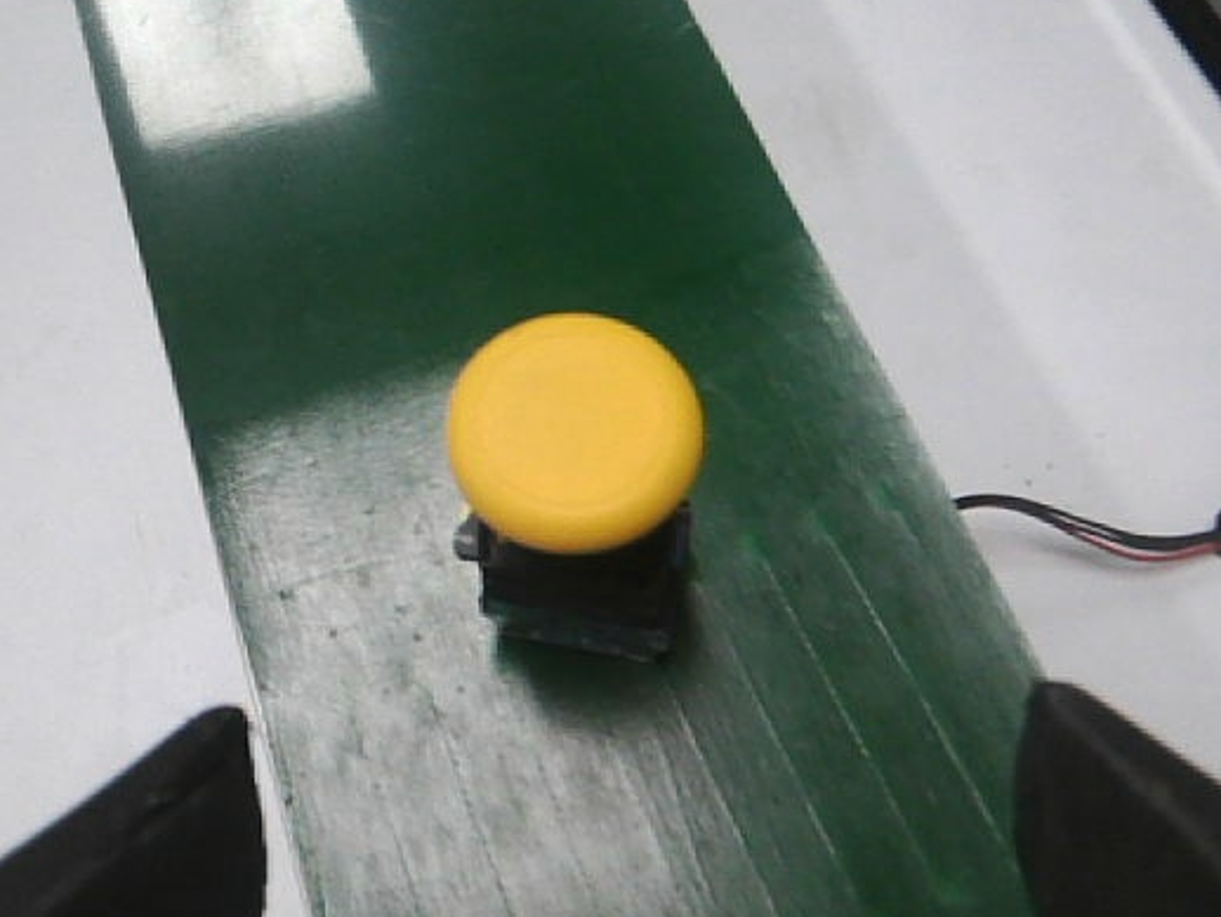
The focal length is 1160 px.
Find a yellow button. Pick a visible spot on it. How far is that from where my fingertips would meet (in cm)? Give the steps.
Where the fingertips would meet: pixel (661, 786), depth ≈ 11.7 cm
Yellow button: pixel (573, 411), depth ≈ 16.3 cm
Ahead = object depth − fingertip depth = 16.3 − 11.7 = 4.6 cm
Right of the fingertips ≈ -1.1 cm
Down from the fingertips ≈ -4.0 cm
Distance = √(ahead² + right² + down²) = √(4.6² + (-1.1)² + (-4.0)²) = 6.2 cm
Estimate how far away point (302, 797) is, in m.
0.214
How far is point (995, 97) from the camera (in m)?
0.373
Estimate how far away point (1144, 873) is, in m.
0.091
